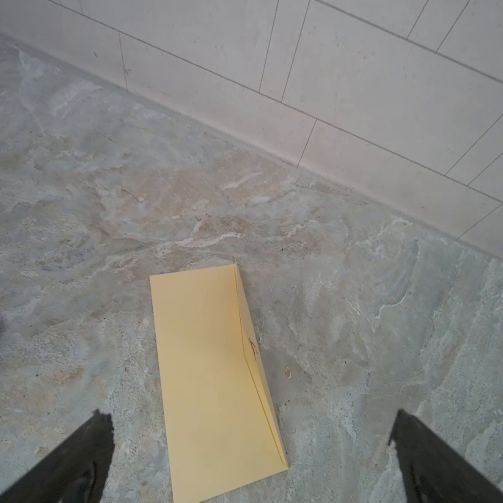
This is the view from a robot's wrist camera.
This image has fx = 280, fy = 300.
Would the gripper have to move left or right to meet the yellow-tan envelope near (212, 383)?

left

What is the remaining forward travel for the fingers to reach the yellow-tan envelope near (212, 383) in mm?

I'd say 159 millimetres.

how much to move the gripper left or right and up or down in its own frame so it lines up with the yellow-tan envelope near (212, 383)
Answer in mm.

Shift 39 millimetres left and 151 millimetres down.

